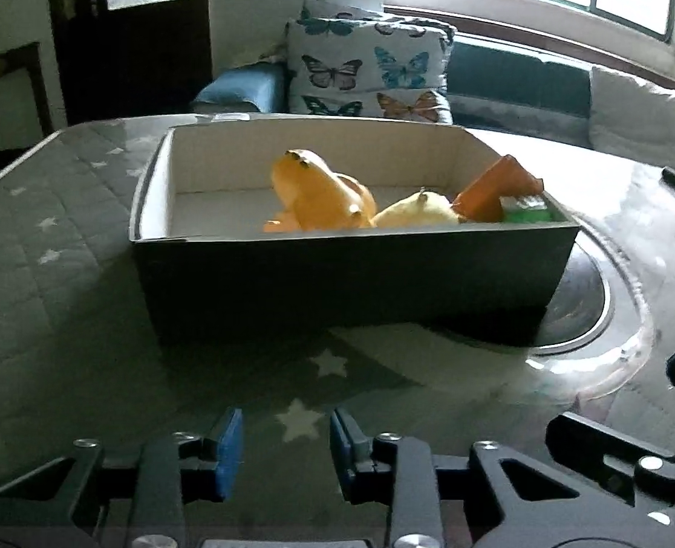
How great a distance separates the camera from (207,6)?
174.3cm

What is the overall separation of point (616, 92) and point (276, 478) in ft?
7.19

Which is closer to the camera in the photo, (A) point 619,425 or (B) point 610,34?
(A) point 619,425

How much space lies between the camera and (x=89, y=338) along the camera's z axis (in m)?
0.25

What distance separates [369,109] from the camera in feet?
5.17

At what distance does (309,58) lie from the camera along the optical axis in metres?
1.56

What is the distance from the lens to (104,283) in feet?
0.98

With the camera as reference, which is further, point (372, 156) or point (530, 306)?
point (372, 156)

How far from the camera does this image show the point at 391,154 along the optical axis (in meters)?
0.42

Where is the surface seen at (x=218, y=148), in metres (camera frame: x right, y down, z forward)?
(-0.102, -0.112, 0.374)

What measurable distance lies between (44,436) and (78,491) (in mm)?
172

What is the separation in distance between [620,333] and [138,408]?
1.100ft

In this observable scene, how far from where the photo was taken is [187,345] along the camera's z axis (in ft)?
0.84

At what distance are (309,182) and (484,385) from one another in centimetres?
15.3

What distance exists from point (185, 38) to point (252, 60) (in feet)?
1.89

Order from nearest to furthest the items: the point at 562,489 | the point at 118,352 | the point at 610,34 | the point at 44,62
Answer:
the point at 562,489
the point at 118,352
the point at 44,62
the point at 610,34

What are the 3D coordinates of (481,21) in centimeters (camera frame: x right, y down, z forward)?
(77.9, -131.9, 199.5)

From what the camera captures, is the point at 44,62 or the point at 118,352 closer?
the point at 118,352

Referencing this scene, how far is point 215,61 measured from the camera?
74.41 inches

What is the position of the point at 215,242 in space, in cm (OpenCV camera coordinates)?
(-6.0, -1.6, 21.6)

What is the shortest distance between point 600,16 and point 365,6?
1702 mm

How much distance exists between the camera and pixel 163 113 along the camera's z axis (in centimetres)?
219.6

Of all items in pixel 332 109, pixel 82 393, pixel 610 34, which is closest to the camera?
pixel 82 393
